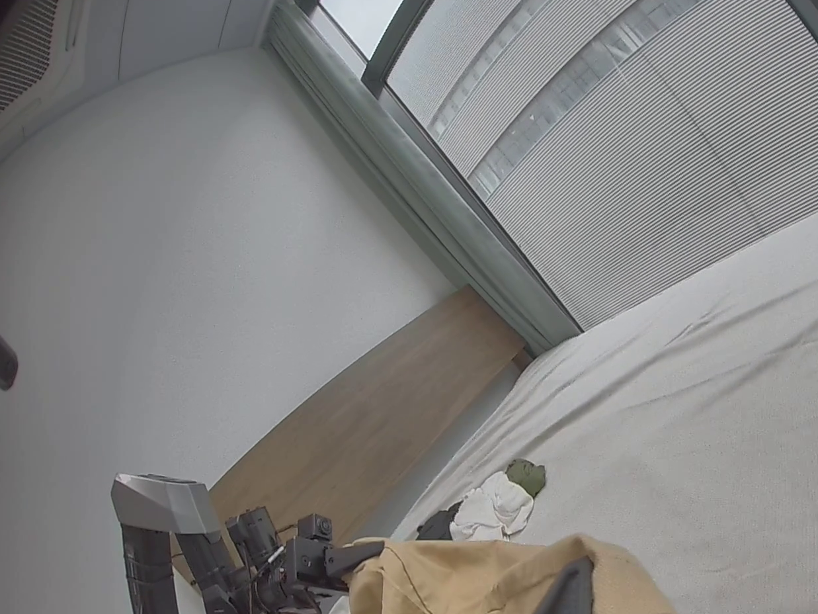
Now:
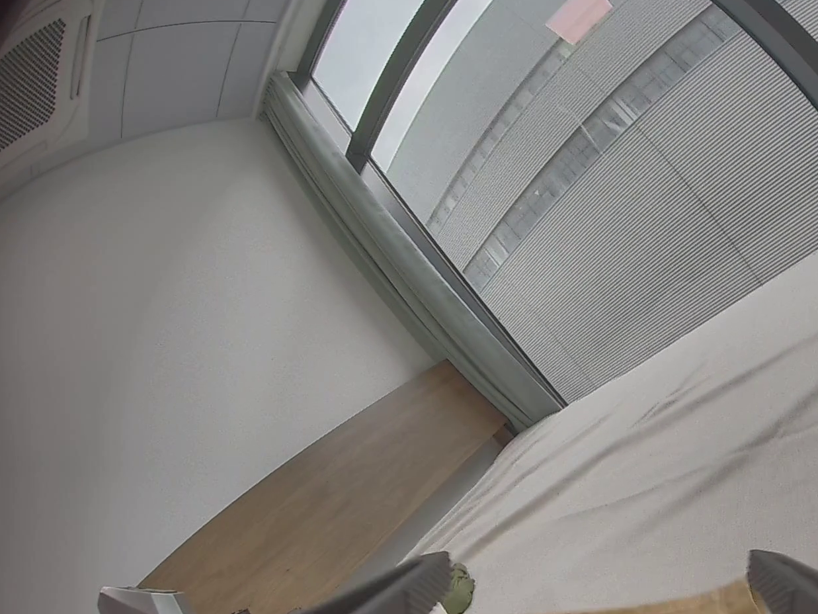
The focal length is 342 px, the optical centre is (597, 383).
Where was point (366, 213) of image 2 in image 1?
[389, 140]
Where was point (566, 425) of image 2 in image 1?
[593, 344]
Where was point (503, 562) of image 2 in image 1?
[571, 448]
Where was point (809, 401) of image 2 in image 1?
out of view
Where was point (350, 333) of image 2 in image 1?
[374, 259]
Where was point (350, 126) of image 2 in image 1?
[364, 53]
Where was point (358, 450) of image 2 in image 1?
[393, 370]
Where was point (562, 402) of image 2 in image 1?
[579, 327]
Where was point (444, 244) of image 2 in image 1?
[466, 172]
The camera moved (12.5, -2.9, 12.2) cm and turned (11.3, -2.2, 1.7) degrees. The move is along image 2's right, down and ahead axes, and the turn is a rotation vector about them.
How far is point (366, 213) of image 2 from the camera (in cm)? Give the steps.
Same point in image 1: (389, 140)
Lens distortion: too large to triangulate
Estimated depth ≈ 119.5 cm
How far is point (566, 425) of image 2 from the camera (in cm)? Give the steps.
Same point in image 1: (593, 344)
Lens distortion: small
Corrected for the turn = (593, 344) rotated by (-11.3, 2.2, -1.7) degrees = (606, 412)
Parallax in x = 606 - 566 = 40 px
Pixels from centre = 606 - 597 = 9 px
Depth = (focal length · move right - pixels from centre · move ahead) / parallax = (342 · 12.5 - 9 · 12.2) / 40 = (4275 - 109.8) / 40 = 4165.2 / 40 = 104.1 cm
